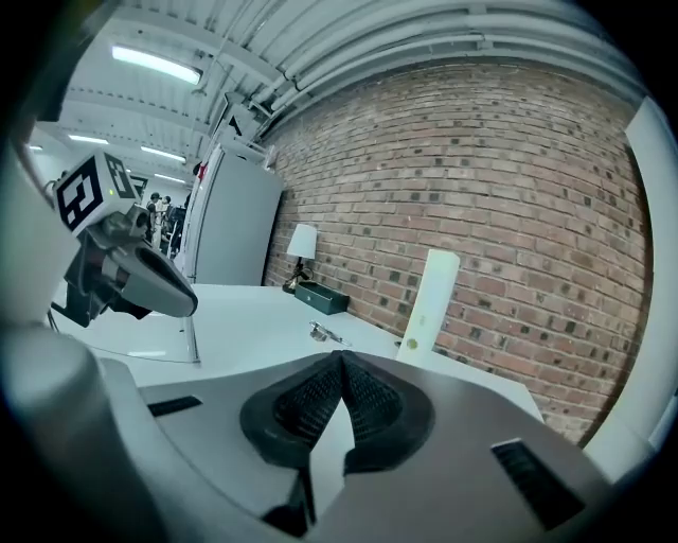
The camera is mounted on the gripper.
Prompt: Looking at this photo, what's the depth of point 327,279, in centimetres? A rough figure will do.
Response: approximately 87 cm

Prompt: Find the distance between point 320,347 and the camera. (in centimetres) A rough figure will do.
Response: approximately 43 cm

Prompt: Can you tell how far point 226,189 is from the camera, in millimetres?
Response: approximately 832 mm

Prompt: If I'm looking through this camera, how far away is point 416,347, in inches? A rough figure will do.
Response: approximately 14 in

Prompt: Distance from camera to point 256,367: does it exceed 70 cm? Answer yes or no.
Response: no

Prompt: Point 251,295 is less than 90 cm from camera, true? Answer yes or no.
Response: yes

